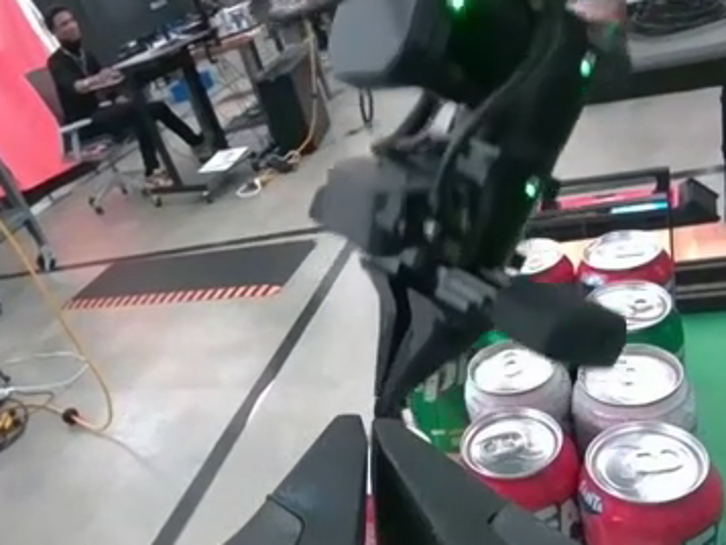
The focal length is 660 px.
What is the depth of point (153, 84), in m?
4.410
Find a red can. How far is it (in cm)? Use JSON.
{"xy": [623, 259], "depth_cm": 46.0}
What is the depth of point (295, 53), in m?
4.316
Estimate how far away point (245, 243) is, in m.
3.478
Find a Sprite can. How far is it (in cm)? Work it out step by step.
Location: (641, 301)
Edges: (617, 283), (682, 355)
Size in pixels = sqrt((682 - 617)^2 + (355 - 283)^2) = 97 px
Real size: about 6.0 cm
Distance = focal length * real size / size in pixels = 660 * 6.0 / 97 = 40.8 cm
